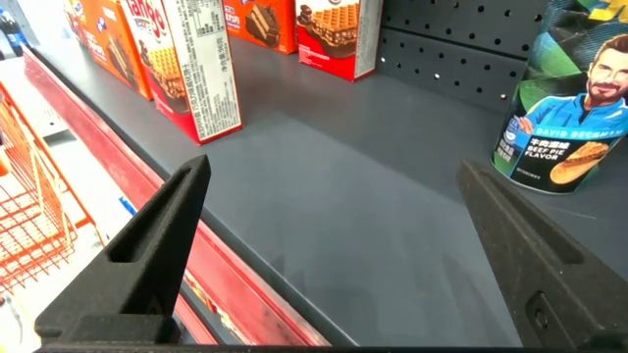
Looking at this photo, would you say the grey shelf board at (373, 256) is nearer to the camera than pixel (199, 75)? yes
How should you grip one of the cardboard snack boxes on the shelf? Hold it gently by its sides so the cardboard doesn't get crushed.
For this image, determine the depth of pixel (578, 229). 241 millimeters
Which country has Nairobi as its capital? Kenya
Quick sanity check: pixel (416, 310) more than 100 millimeters out from the camera? yes
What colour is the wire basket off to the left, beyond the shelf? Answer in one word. Orange
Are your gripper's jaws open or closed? Open
How far is pixel (301, 144) from where the picture was taken? 323 millimeters
